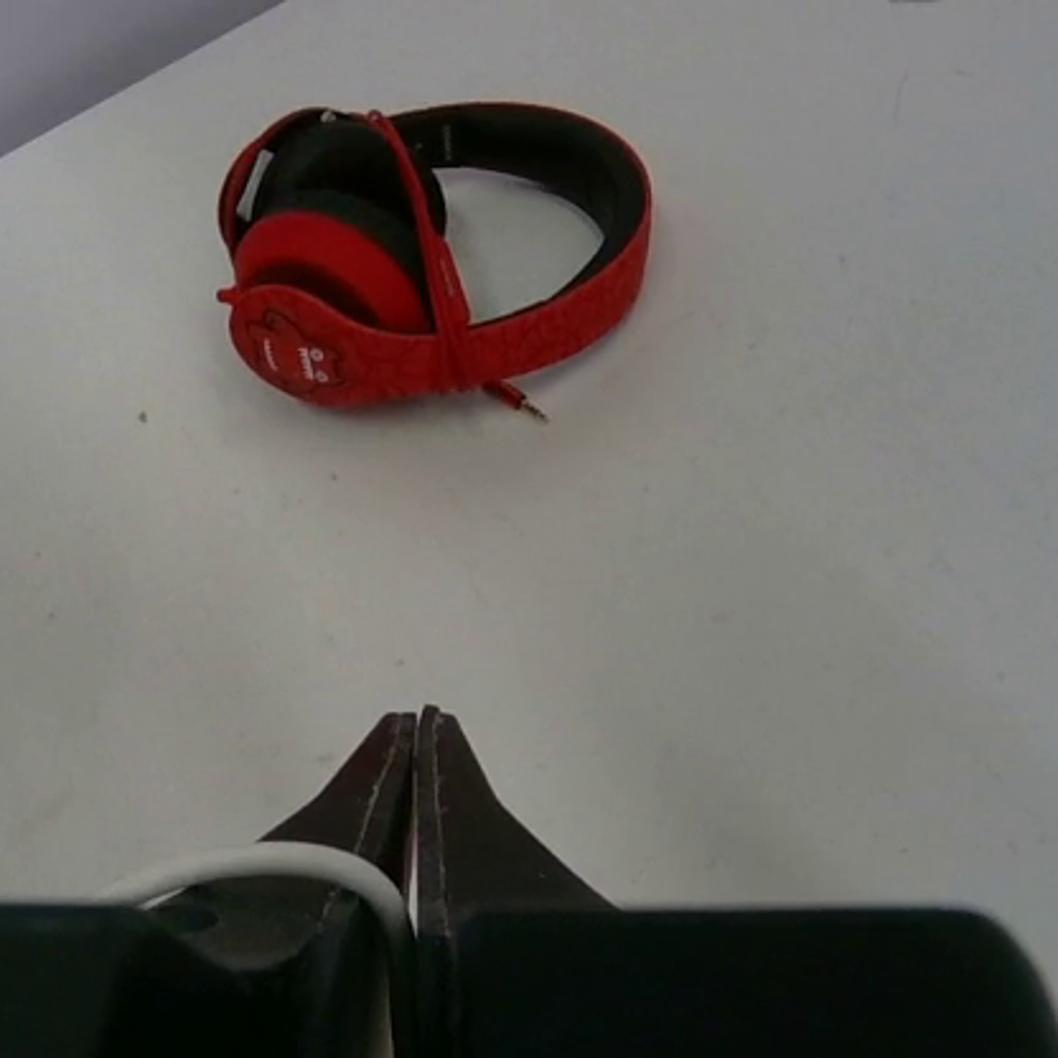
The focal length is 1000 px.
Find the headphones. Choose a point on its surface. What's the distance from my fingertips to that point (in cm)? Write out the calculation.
Where the fingertips would meet: pixel (418, 736), depth ≈ 14.9 cm
Headphones: pixel (349, 316), depth ≈ 37.6 cm
Forward = object depth - fingertip depth = 37.6 - 14.9 = 22.7 cm
Right of the fingertips ≈ -3.6 cm
Down from the fingertips ≈ -13.3 cm
Total distance = sqrt(forward^2 + right^2 + down^2) = sqrt(22.7^2 + (-3.6)^2 + (-13.3)^2) = 26.6 cm
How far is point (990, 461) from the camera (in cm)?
36.5
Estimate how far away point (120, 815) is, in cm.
36.7
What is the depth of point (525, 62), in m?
0.525
